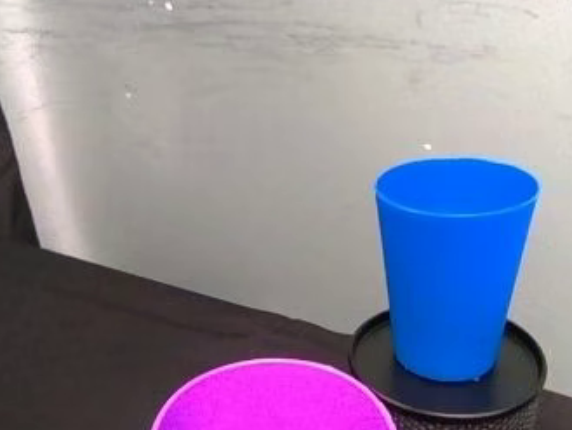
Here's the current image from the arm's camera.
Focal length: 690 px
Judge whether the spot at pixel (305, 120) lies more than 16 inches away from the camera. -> yes
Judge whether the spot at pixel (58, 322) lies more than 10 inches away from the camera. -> yes
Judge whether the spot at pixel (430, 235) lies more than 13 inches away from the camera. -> no
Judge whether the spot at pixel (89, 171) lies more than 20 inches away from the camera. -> yes
